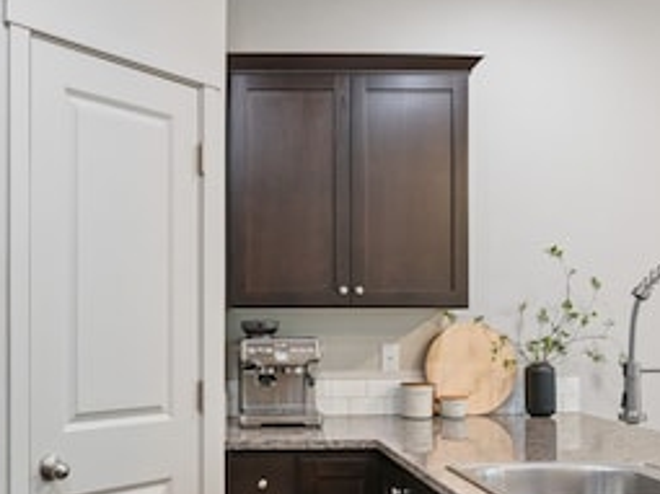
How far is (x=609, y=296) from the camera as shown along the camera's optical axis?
3812mm

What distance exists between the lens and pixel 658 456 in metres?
2.50

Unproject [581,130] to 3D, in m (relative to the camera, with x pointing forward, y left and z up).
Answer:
(3.89, -1.06, 0.48)

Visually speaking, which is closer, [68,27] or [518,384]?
[68,27]

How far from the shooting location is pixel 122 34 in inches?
94.3

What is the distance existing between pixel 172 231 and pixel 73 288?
16.0 inches

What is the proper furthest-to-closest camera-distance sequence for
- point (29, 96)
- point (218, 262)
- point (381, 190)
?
1. point (381, 190)
2. point (218, 262)
3. point (29, 96)

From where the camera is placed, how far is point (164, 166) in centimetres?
250

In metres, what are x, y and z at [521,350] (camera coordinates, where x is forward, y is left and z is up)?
(3.72, -0.81, -0.46)

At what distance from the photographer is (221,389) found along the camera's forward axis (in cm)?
259

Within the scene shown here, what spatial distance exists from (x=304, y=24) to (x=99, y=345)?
201cm

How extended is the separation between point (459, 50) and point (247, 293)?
1.46 m

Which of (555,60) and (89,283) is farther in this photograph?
(555,60)

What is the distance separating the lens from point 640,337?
381 cm

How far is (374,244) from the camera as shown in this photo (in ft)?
11.0

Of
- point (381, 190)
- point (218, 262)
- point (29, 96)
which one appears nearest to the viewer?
point (29, 96)

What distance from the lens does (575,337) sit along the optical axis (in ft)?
12.4

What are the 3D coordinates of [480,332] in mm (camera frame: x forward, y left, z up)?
(3647, -620, -374)

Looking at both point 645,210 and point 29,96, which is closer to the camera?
point 29,96

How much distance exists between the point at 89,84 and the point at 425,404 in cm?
190

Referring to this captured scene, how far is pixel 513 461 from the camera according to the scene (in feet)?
7.86

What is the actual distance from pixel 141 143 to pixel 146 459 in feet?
2.99

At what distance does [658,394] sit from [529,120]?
1.31 m
